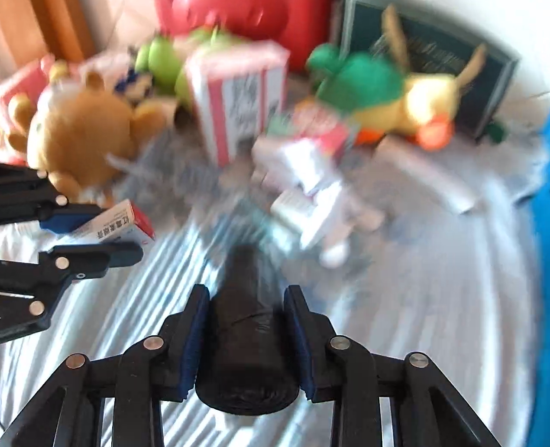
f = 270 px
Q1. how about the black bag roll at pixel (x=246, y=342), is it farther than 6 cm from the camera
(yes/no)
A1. yes

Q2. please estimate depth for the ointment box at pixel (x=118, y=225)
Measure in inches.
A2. The depth of the ointment box at pixel (x=118, y=225) is 4.8 in.

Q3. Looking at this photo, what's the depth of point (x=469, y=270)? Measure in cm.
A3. Point (x=469, y=270) sits 22.6 cm from the camera.

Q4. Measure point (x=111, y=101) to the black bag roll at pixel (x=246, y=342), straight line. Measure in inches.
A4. A straight line from point (x=111, y=101) to the black bag roll at pixel (x=246, y=342) would be 9.3 in long.

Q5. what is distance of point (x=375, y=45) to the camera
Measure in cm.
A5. Looking through the camera, point (x=375, y=45) is about 31.5 cm away.

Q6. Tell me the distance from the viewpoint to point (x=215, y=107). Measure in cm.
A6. The camera is separated from point (x=215, y=107) by 21.9 cm.

